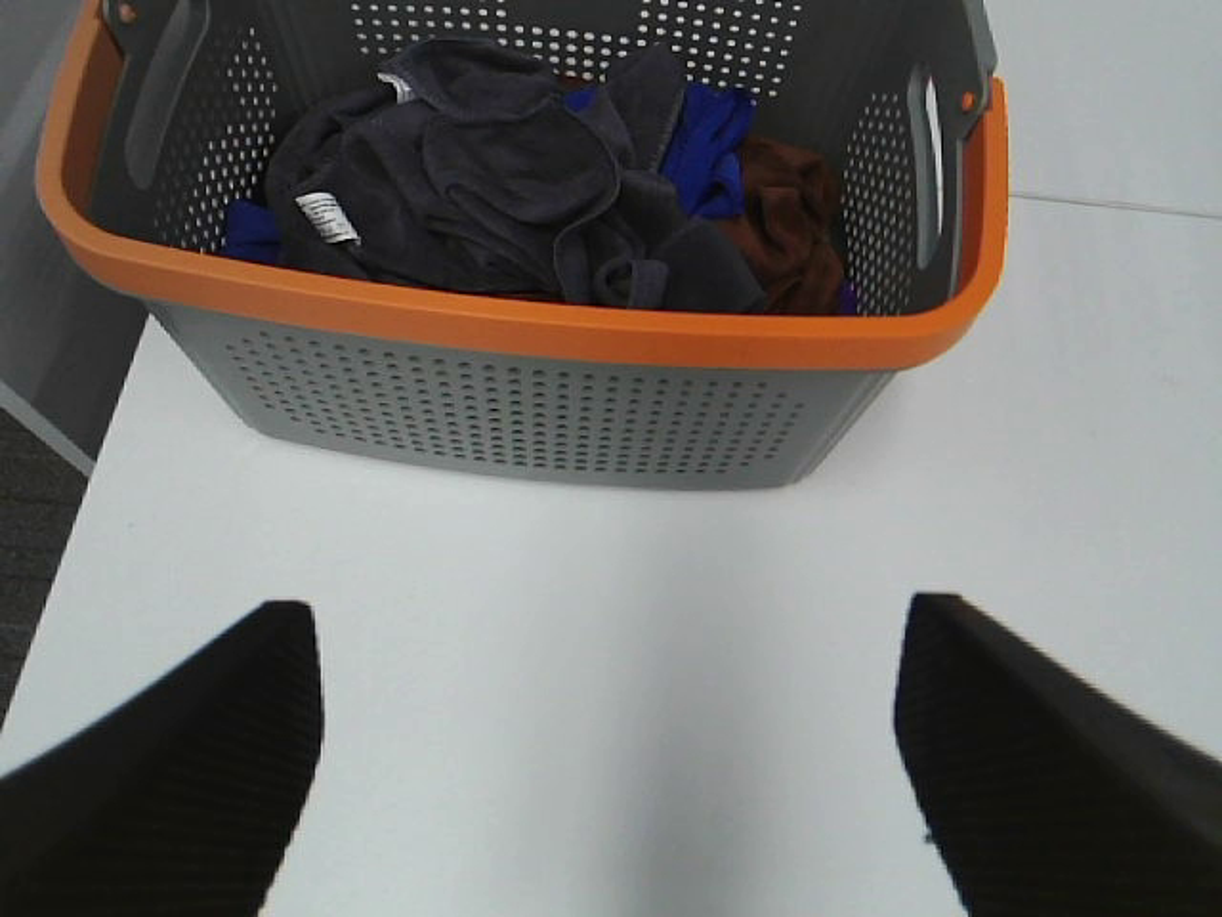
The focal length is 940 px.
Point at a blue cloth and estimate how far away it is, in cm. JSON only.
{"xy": [709, 136], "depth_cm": 53.1}
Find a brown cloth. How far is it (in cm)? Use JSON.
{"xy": [793, 211], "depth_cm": 50.8}
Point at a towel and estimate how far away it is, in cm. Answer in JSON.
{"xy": [476, 184], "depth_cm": 47.5}
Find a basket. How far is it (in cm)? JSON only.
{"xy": [535, 329], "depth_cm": 33.9}
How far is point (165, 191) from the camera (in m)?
0.439
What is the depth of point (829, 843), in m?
0.444
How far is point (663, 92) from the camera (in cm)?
52.2
